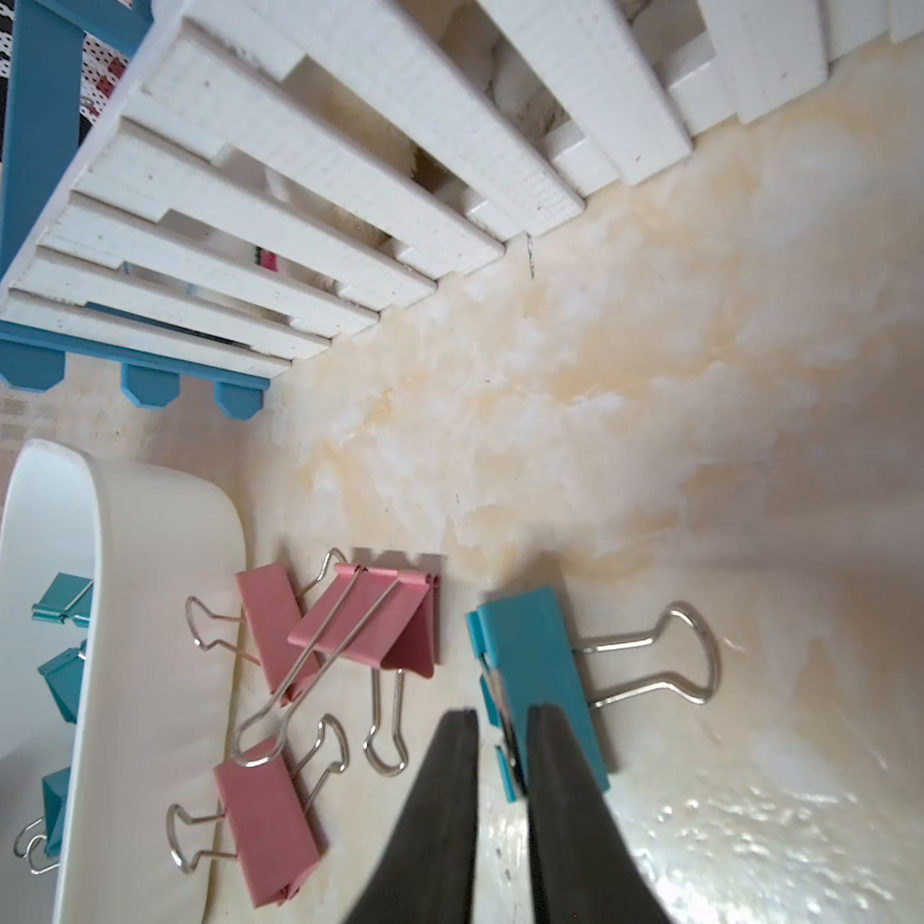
How should I move, left or right, to get my gripper in line with the pink clip near 395,640? Answer: left
Robot, is the teal binder clip near 523,649 under 0.02 metres from your finger tips? True or false? Answer: false
Determine the axial distance between the fingertips and the pink clip near 395,640. Answer: about 0.062 metres
